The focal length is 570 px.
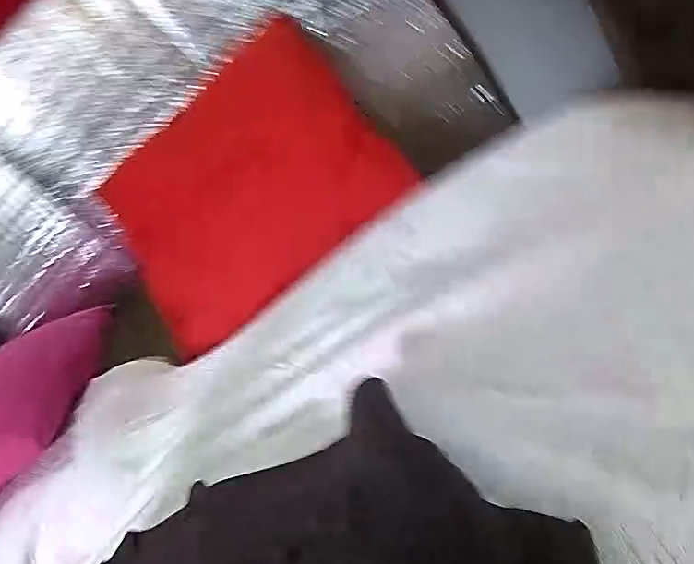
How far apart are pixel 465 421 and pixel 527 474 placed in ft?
0.182

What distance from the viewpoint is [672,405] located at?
0.219m

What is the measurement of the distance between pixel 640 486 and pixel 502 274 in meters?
0.200

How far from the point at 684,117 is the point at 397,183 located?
0.366m

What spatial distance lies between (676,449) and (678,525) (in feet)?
0.120

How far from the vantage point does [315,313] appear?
1.794 ft

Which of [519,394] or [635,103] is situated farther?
[635,103]

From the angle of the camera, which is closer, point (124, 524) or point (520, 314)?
point (520, 314)

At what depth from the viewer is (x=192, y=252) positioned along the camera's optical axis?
2.480 ft

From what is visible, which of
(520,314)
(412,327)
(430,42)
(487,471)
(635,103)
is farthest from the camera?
(430,42)

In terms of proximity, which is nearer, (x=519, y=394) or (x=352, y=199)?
(x=519, y=394)

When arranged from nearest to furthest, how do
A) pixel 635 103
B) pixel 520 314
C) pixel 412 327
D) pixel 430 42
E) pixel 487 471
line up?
pixel 487 471
pixel 520 314
pixel 412 327
pixel 635 103
pixel 430 42

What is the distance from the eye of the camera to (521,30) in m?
0.837

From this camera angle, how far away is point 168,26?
2.593 feet

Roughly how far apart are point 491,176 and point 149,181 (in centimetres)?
52.5

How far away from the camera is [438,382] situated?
328 millimetres

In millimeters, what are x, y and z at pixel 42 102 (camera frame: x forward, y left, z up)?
(812, 486, 329)

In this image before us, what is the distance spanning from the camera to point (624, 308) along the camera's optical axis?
0.285m

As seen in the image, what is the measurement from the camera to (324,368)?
434mm

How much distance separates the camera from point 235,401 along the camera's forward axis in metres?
0.503

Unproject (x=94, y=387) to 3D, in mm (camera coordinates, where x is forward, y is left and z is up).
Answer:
(685, 331, -122)

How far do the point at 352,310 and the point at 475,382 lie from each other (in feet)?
0.650

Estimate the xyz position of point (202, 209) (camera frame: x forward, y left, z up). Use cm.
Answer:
(76.6, 19.6, 10.7)
